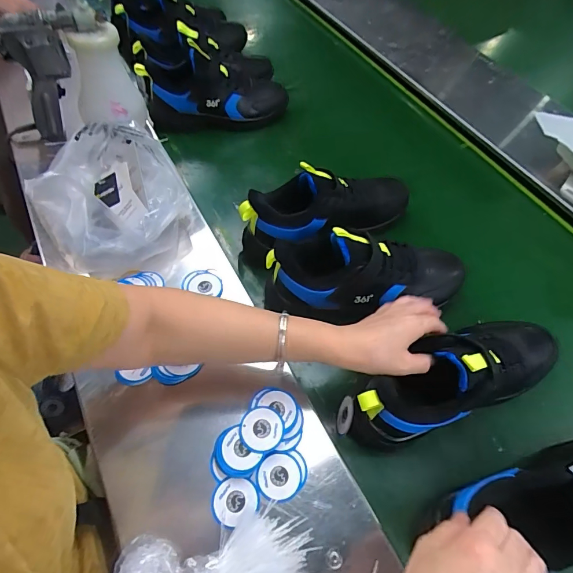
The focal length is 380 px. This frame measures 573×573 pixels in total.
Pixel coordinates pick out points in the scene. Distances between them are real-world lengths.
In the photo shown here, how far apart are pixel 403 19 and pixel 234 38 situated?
475 mm

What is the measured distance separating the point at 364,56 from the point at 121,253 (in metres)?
0.74

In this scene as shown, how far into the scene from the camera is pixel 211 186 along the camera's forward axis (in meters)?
0.69

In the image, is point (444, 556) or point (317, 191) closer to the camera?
point (444, 556)

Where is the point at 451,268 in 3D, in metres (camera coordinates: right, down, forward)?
(0.248, -0.027, 0.573)

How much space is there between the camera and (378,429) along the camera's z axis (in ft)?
1.41

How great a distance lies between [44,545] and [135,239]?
1.132 ft

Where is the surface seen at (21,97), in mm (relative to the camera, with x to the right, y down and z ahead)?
(-577, -411, 829)

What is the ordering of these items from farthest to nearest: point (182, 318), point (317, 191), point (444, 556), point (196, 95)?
point (196, 95), point (317, 191), point (182, 318), point (444, 556)

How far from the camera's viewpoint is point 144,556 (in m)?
0.35

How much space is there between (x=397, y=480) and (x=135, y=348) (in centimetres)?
33.6

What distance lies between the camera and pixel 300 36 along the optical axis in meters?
1.05

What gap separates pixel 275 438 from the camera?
42.1cm

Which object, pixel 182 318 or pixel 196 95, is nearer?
pixel 182 318

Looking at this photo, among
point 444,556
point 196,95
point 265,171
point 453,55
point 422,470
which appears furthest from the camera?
point 453,55

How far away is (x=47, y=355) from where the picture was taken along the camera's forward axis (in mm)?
276

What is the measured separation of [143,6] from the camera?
0.79m

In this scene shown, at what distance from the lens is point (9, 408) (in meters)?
0.25

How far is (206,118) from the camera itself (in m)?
0.74

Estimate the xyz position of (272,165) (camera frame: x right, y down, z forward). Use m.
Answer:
(-0.029, -0.243, 0.768)

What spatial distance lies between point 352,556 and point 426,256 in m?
0.39

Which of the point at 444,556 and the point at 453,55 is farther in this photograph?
the point at 453,55

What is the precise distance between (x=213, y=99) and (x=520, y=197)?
602 millimetres
